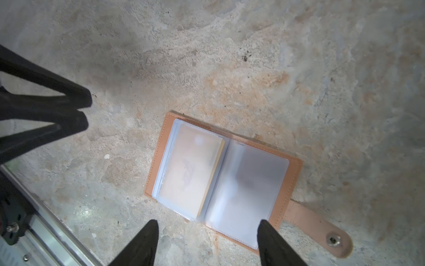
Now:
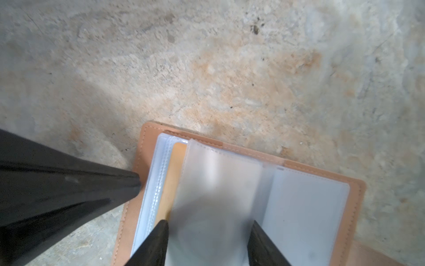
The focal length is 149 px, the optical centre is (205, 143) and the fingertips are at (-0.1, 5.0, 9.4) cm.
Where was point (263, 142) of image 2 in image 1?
[243, 130]
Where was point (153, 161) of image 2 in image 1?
[170, 133]
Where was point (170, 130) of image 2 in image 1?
[180, 117]
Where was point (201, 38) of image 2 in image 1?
[211, 64]
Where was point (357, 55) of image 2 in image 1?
[316, 76]
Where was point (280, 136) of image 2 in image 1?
[255, 127]
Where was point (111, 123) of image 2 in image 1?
[157, 111]
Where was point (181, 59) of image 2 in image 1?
[198, 75]
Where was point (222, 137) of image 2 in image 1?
[217, 124]
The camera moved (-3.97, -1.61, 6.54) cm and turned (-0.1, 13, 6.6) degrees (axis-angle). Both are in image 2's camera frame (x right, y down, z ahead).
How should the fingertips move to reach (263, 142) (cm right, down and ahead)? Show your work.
Match in image 1: (243, 130)
Lens distortion: small
With the camera's turn undone = (243, 130) rotated by (0.1, -13, -6.6) degrees = (207, 128)
Disparity in x = 207 - 263 = -56 px
Pixels from centre = 207 - 205 = 2 px
Depth = (focal length * move right - pixels from centre * move ahead) / disparity = (149 * (-3.97) - 2 * 6.54) / (-56) = (-591.53 - 13.08) / (-56) = -604.61 / (-56) = 10.8 cm
Right of the camera = (x - centre x) * depth / focal length = (263 - 205) * 10.8 / 149 = 4.2 cm
Down from the camera = (y - centre y) * depth / focal length = (142 - 143) * 10.8 / 149 = -0.1 cm
From the fingertips = (right, down, depth) - fingertips = (4.2, -0.1, 10.8) - (-0.1, 5.0, 9.4) = (4.3, -5.1, 1.4) cm
Is that point where the fingertips would close? no
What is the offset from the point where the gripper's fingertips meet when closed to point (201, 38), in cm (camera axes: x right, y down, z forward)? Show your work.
Match in image 1: (211, 64)
Lens distortion: small
With the camera's turn undone = (211, 64) rotated by (0.1, -13, -6.6) degrees = (167, 64)
Disparity in x = 167 - 201 = -34 px
Pixels from centre = 167 - 205 = -38 px
Depth = (focal length * move right - pixels from centre * move ahead) / disparity = (149 * (-3.97) - (-38) * 6.54) / (-34) = (-591.53 - (-248.52)) / (-34) = -343.01 / (-34) = 10.1 cm
Right of the camera ≈ -0.3 cm
Down from the camera ≈ -6.6 cm
From the fingertips = (right, down, depth) - fingertips = (-0.3, -6.6, 10.1) - (-0.1, 5.0, 9.4) = (-0.2, -11.6, 0.7) cm
Is that point where the fingertips would close? no
